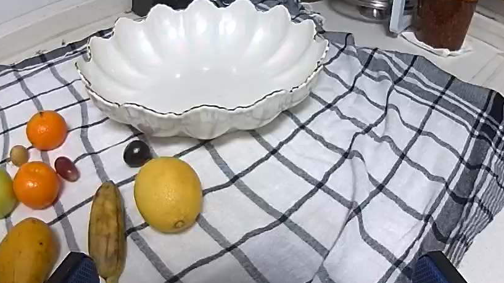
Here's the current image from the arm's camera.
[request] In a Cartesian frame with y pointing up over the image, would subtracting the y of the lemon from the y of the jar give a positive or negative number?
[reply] Positive.
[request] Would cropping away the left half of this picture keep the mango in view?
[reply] No.
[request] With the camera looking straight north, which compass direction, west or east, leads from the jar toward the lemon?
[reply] West.
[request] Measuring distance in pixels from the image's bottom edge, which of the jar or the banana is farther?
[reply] The jar.
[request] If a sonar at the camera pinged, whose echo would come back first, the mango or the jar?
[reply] The mango.
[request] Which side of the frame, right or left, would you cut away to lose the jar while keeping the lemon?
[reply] Right.
